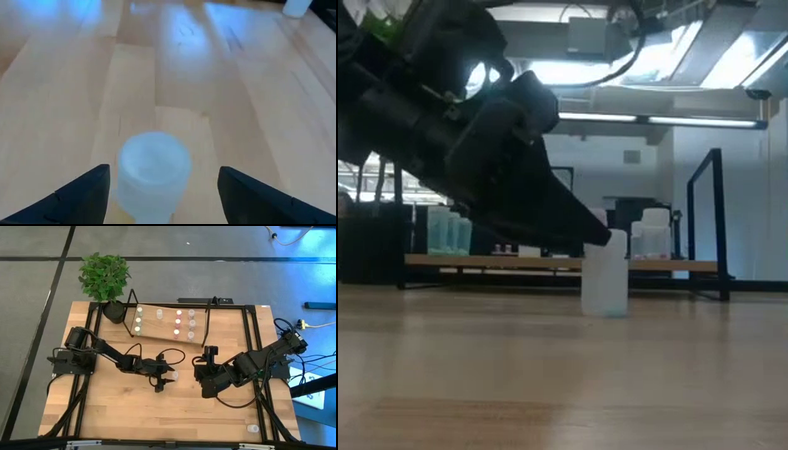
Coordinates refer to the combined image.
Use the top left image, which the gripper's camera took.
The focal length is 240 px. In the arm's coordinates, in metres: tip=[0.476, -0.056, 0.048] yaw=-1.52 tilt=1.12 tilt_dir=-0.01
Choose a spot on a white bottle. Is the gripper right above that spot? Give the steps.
White bottle: at (152, 181)
Where the gripper would land: (165, 177)
Error right in the image ≈ -0.007 m
Error up in the image ≈ -0.010 m
Image right, in the arm's axes = (cos(yaw), sin(yaw)) = (cos(-1.52), sin(-1.52)) = (0.051, -0.999)
Image up, in the arm's axes = (-sin(yaw), cos(yaw)) = (0.999, 0.051)
Move = error right * image right + error up * image up = -0.007 * (0.051, -0.999) + (-0.010) * (0.999, 0.051) = (-0.010, 0.006) m
New position = tip + move = (0.476, -0.056) + (-0.010, 0.006) = (0.466, -0.050) m
Distance to move = sqrt((-0.010)^2 + 0.006^2) = 0.012 m
Lined up (within 0.02 m)? 0.012 < 0.02, so yes
